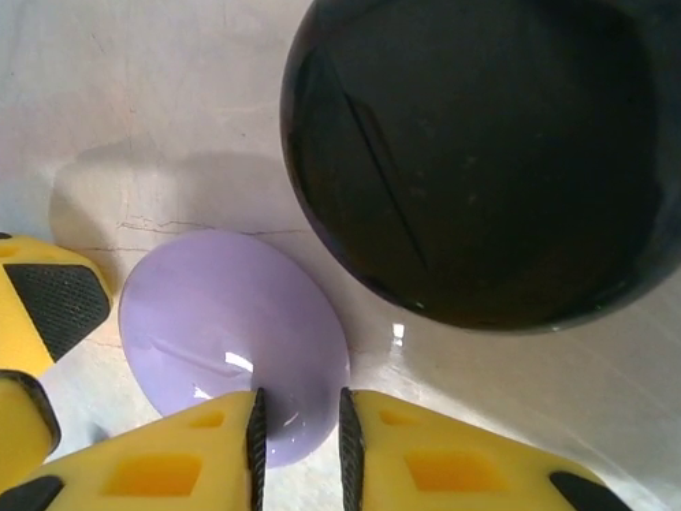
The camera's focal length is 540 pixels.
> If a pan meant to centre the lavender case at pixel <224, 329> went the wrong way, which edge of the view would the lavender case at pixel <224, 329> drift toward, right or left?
left
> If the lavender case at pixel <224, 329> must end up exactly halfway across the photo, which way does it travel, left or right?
right
